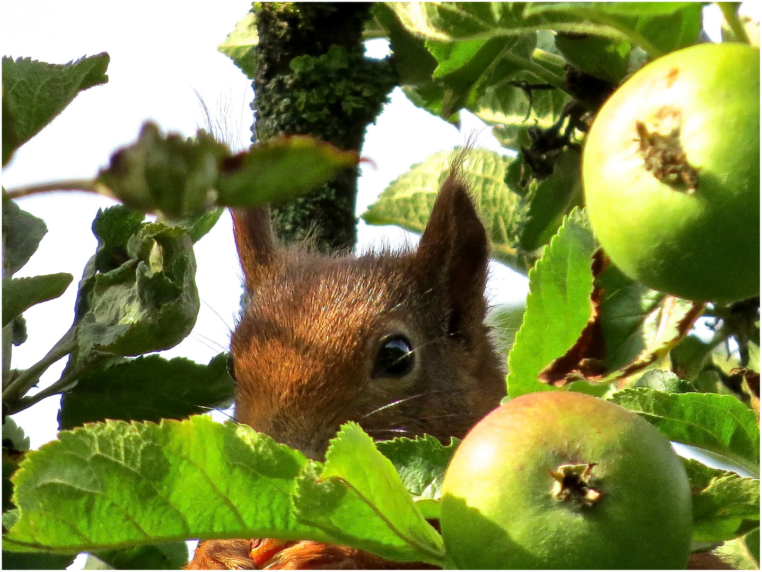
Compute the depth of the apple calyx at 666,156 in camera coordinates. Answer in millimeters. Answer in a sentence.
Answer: The distance from the camera to the apple calyx at 666,156 is 255 mm.
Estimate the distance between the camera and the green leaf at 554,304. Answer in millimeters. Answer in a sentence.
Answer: The green leaf at 554,304 lies at roughly 314 mm from the camera.
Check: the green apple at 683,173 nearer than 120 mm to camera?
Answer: no
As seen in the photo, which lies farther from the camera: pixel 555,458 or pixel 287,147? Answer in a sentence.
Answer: Of pixel 555,458 and pixel 287,147, the one with the larger depth is pixel 555,458.
